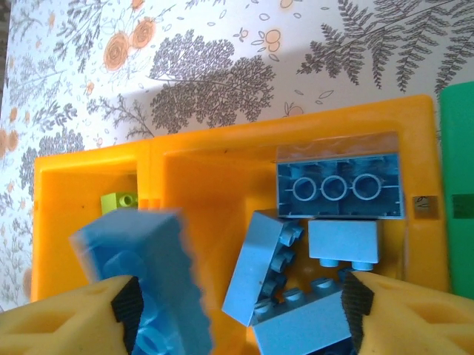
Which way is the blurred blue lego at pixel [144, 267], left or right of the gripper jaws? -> Left!
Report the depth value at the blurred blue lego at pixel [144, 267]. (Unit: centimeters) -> Maybe 9.6 centimetres.
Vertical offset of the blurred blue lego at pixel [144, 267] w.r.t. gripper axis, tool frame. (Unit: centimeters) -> Should be 0.4 centimetres up.
